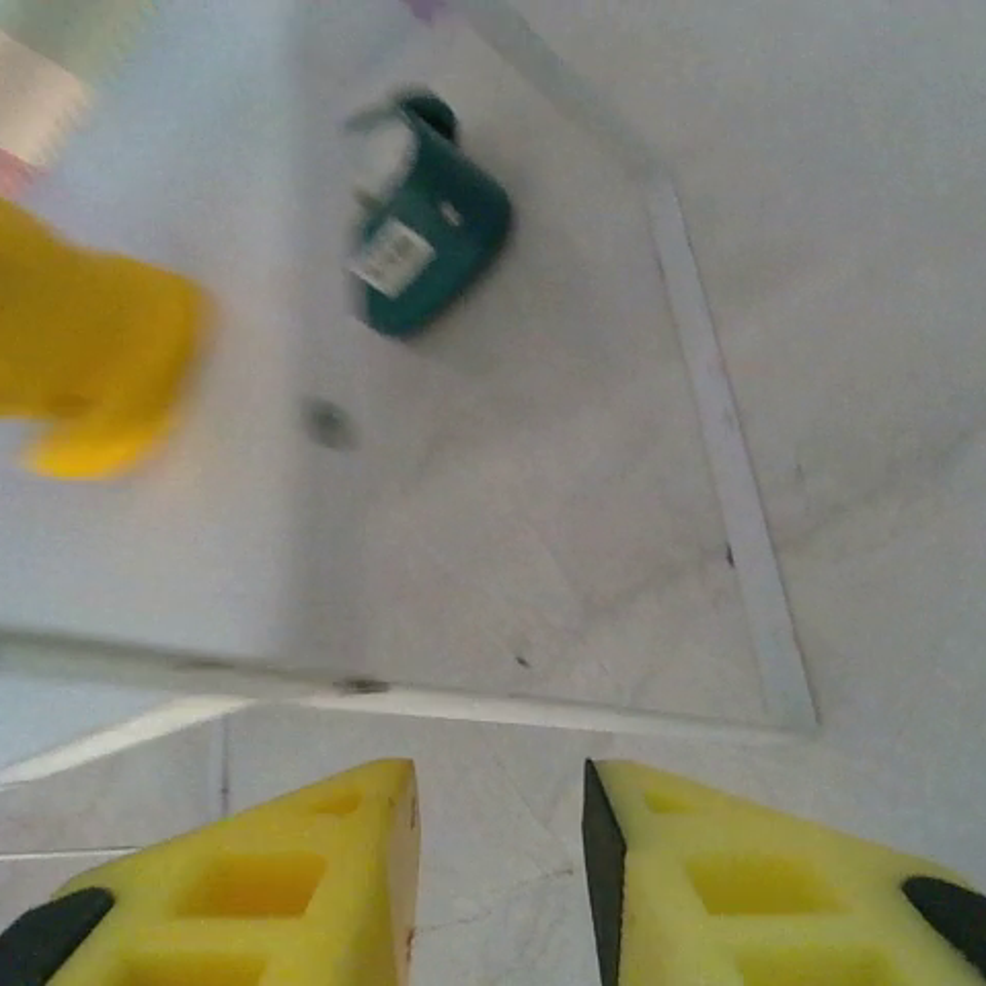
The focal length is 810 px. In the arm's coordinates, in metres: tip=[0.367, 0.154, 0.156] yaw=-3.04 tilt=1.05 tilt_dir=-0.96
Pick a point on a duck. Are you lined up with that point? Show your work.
Duck: pixel (7, 331)
Spot straight below the gripper: (890, 811)
Gap right in the picture ≈ -0.053 m
Gap up in the picture ≈ 0.064 m
Picture right, in the arm's axes = (cos(yaw), sin(yaw)) = (cos(-3.04), sin(-3.04)) = (-0.995, -0.101)
Picture up, in the arm's axes = (-sin(yaw), cos(yaw)) = (0.101, -0.995)
Move = gap right * picture right + gap up * picture up = -0.053 * (-0.995, -0.101) + 0.064 * (0.101, -0.995) = (0.059, -0.058) m
New position = tip + move = (0.367, 0.154) + (0.059, -0.058) = (0.426, 0.096) m
Length of the move = sqrt(0.059^2 + (-0.058)^2) = 0.083 m
Lined up (within 0.02 m)? 0.083 >= 0.02, so no
